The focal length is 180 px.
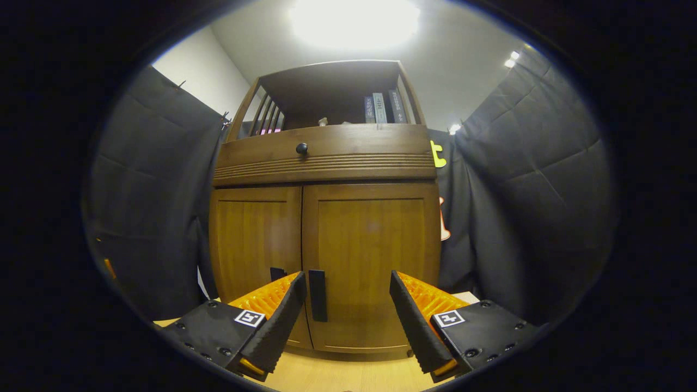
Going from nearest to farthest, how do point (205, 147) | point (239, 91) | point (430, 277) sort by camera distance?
1. point (430, 277)
2. point (205, 147)
3. point (239, 91)

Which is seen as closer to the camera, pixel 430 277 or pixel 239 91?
pixel 430 277

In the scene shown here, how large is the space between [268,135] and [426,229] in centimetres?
43.4

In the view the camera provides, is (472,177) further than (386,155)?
Yes

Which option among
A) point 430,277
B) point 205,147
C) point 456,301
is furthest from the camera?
point 205,147

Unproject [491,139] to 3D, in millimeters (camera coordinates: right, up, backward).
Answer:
(808, 392, -699)

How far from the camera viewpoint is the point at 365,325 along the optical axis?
0.29 meters

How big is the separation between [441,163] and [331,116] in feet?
2.85

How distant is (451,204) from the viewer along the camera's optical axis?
3.430 ft

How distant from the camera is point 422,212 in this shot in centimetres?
31.2

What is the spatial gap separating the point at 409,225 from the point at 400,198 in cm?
5.9

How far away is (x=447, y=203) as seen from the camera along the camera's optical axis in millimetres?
1043

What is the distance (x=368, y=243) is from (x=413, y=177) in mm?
168

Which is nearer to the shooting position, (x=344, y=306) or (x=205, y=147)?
(x=344, y=306)

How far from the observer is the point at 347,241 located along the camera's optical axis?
0.32m

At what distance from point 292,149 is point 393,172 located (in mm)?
225

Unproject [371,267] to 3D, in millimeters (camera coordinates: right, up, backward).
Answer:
(40, -144, -306)

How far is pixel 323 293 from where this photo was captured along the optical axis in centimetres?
28.9

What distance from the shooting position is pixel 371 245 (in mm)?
313

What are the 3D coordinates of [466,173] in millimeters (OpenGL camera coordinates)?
(816, 212, -1015)

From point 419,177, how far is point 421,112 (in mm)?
225

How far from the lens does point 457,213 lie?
1.00 m

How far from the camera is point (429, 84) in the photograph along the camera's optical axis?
1155mm
